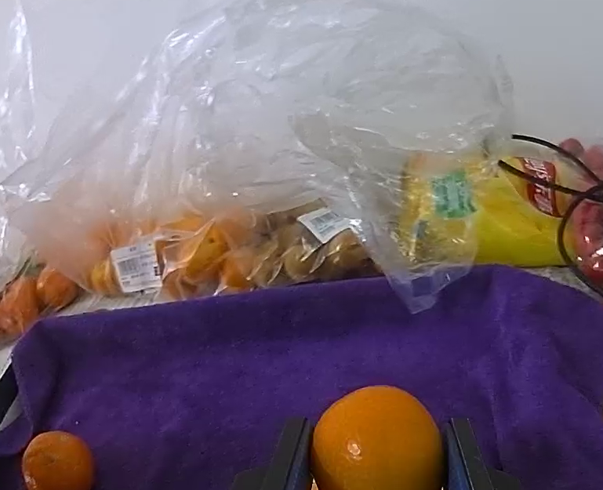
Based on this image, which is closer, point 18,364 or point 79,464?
point 79,464

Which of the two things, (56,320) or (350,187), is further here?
(56,320)

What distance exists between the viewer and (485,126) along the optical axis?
8.36 inches

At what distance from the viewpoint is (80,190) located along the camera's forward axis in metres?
0.30

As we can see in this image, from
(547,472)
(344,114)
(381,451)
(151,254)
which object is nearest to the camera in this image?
(381,451)

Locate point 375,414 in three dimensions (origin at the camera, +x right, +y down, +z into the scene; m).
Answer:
(0.015, 0.036, 0.098)

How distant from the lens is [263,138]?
0.27 meters

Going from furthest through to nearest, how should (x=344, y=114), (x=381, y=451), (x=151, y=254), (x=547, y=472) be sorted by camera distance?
(x=151, y=254) → (x=344, y=114) → (x=547, y=472) → (x=381, y=451)

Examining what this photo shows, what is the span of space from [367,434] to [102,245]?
329 millimetres

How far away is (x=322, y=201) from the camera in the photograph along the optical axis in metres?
0.35

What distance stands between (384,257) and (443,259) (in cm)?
3.9

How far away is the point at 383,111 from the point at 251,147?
0.08 metres

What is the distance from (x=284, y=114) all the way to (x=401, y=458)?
8.39 inches

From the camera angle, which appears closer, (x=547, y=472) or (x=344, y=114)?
(x=547, y=472)

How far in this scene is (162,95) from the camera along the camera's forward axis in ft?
0.83

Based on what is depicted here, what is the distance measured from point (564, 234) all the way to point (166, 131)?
24.6 cm

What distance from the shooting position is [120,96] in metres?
0.25

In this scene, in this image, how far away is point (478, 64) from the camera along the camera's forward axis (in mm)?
154

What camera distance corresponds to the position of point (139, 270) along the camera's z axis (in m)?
0.37

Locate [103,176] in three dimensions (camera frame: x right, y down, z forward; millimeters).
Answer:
(-132, -48, 302)

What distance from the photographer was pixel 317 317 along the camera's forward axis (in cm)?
27.4

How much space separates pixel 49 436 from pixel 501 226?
29.0 cm

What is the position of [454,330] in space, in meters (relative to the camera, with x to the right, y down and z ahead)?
(0.082, 0.045, 0.247)
